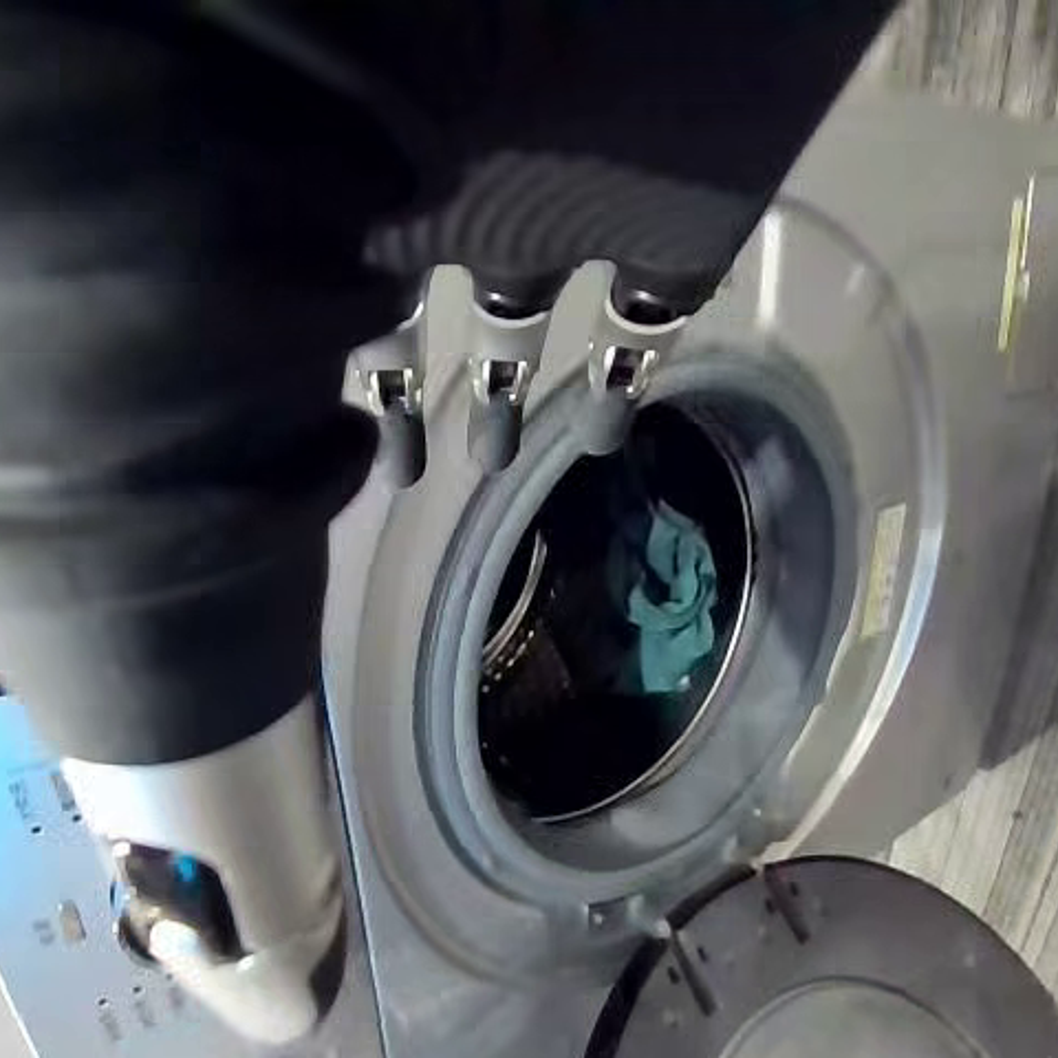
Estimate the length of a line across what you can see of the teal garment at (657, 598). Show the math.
Real size ≈ 7.9 cm
Edges: (619, 608), (715, 584)
Size in the image = √((715 - 619)² + (608 - 584)²) = 99 px
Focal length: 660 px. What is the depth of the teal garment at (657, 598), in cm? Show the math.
Depth = focal length × real size / size in the image = 660 × 7.9 / 99 = 52.7 cm
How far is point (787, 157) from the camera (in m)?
0.08
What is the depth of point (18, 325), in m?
0.04
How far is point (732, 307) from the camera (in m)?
0.39
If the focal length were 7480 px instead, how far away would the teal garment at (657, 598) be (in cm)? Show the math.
Depth = focal length × real size / size in the image = 7480 × 7.9 / 99 = 596.9 cm
